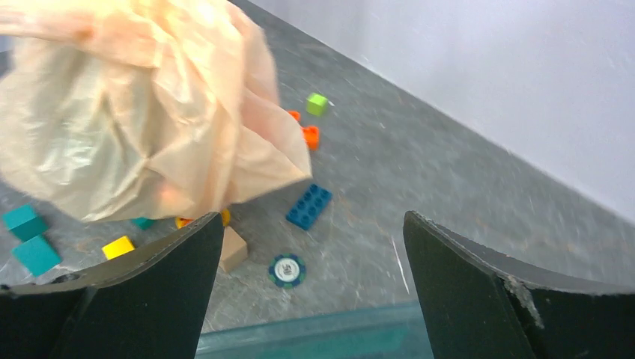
- the point at x=305, y=283 camera distance: 349 mm.
- estimated 3D distance, the point at x=513, y=273 to the point at x=383, y=309: 195 mm.
- the point at x=513, y=273/the point at x=420, y=199 farther from lens: The point at x=420, y=199.
- estimated 3D distance, the point at x=306, y=328 to the point at x=472, y=215: 299 mm.
- the point at x=483, y=211 camera depth: 443 mm.
- nearer of the point at x=472, y=215 and the point at x=306, y=328: The point at x=306, y=328.
- the point at x=383, y=309 z-depth: 255 mm.
- the point at x=483, y=211–the point at x=305, y=283 distance: 268 mm.
